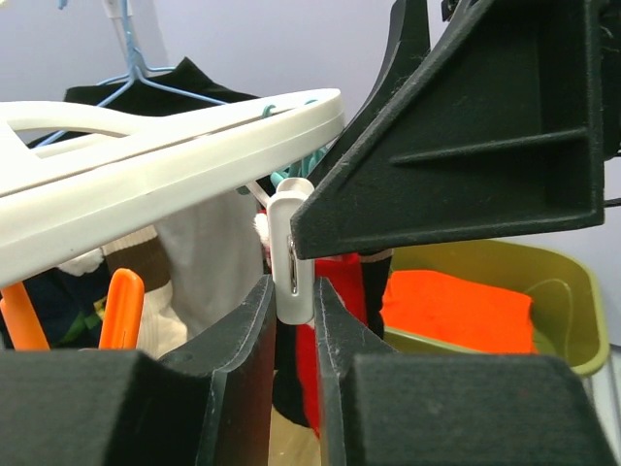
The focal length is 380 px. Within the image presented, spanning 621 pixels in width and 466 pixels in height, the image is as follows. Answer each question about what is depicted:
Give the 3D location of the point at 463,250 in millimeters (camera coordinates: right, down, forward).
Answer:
(254, 23, 641)

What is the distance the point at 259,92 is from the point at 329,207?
632 millimetres

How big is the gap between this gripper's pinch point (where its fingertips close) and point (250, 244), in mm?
381

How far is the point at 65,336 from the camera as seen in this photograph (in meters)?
0.446

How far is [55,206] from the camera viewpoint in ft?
0.260

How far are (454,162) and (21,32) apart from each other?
628mm

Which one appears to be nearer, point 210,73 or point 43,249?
point 43,249

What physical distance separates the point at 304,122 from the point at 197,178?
51 millimetres

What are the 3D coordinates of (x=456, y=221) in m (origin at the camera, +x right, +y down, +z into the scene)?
(0.040, -0.004, 0.106)

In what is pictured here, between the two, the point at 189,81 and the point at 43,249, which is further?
the point at 189,81

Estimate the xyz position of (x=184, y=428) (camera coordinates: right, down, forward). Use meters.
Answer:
(-0.017, 0.025, 0.049)

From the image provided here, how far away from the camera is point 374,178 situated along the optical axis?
0.101m

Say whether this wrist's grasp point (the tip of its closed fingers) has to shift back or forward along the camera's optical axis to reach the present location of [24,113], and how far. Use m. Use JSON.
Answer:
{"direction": "forward", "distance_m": 0.080}

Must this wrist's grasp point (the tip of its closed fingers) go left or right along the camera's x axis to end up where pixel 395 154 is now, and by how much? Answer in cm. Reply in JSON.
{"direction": "right", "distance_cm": 2.8}

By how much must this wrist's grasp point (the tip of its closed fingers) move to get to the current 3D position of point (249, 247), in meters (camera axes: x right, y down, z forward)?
(-0.081, -0.006, 0.375)

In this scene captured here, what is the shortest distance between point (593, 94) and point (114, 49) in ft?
2.283

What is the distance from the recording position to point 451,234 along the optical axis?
0.105 metres

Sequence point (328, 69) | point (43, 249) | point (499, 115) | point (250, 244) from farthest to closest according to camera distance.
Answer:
point (328, 69) > point (250, 244) > point (499, 115) > point (43, 249)

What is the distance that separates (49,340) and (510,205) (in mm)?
508

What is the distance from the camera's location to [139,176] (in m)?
0.089

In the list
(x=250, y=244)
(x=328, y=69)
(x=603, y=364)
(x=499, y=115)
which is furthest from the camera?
(x=328, y=69)

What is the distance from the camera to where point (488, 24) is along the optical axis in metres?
0.095

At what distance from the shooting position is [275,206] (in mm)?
120

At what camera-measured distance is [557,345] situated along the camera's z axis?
57.0 cm

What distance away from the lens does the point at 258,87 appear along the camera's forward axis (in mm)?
671

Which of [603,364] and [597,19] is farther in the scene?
[603,364]
